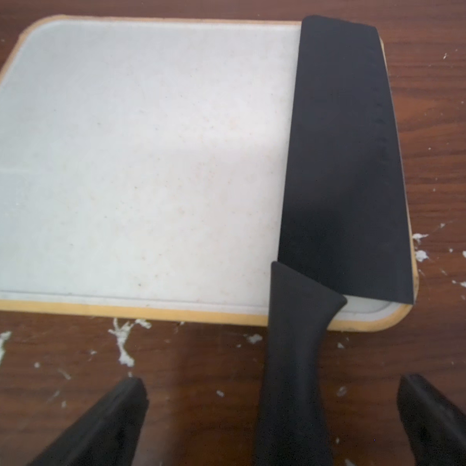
For the fingers to point straight at the cutting board at (121,161), how much horizontal and vertical travel is needed? [inches]
3.3in to the left and 2.1in up

What do the fingertips have to move, sideways, up/down and forward/back, to reach the knife at (343,161)? [inches]
1.9in to the right, 2.1in up and 3.7in forward

